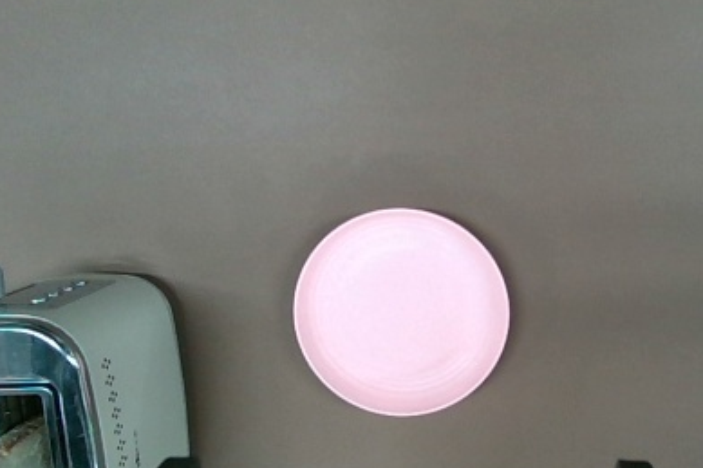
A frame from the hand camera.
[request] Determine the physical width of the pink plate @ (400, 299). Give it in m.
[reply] 0.198
